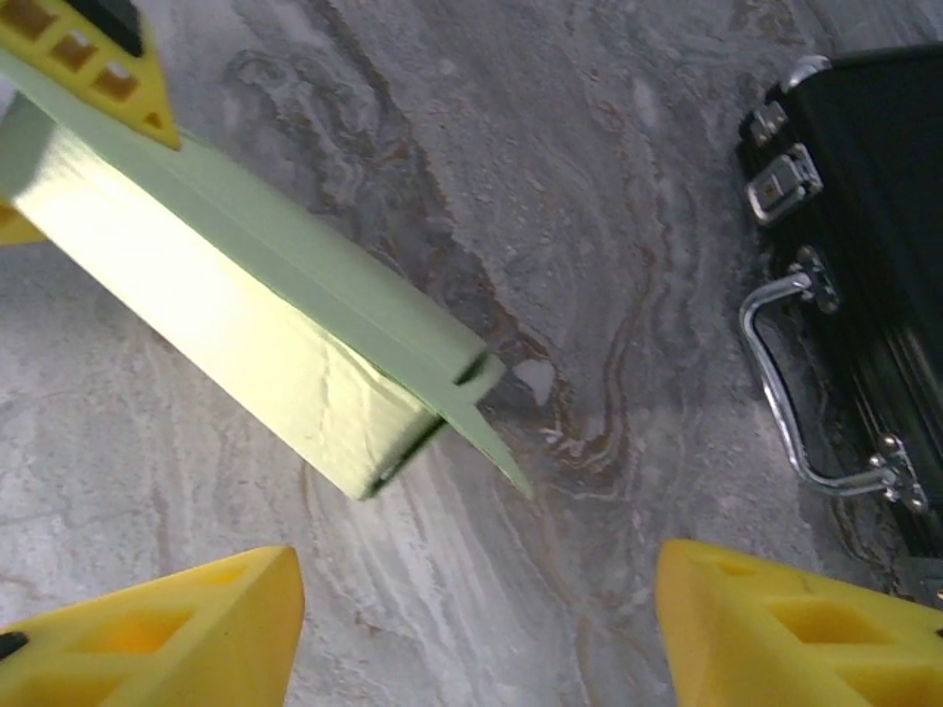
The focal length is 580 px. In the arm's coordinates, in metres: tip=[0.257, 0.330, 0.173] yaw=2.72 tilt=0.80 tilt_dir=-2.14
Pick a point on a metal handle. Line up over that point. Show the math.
Metal handle: at (881, 477)
Spot straight below the gripper: (420, 567)
Gap right in the picture ~ 0.200 m
Gap up in the picture ~ 0.034 m
Picture right, in the arm's axes = (cos(yaw), sin(yaw)) = (cos(2.72), sin(2.72)) = (-0.912, 0.409)
Picture up, in the arm's axes = (-sin(yaw), cos(yaw)) = (-0.409, -0.912)
Move = gap right * picture right + gap up * picture up = 0.200 * (-0.912, 0.409) + 0.034 * (-0.409, -0.912) = (-0.196, 0.051) m
New position = tip + move = (0.257, 0.330) + (-0.196, 0.051) = (0.061, 0.381) m
Length of the move = sqrt((-0.196)**2 + 0.051**2) = 0.203 m
Already lined up (within 0.02 m)? 0.203 >= 0.02, so no
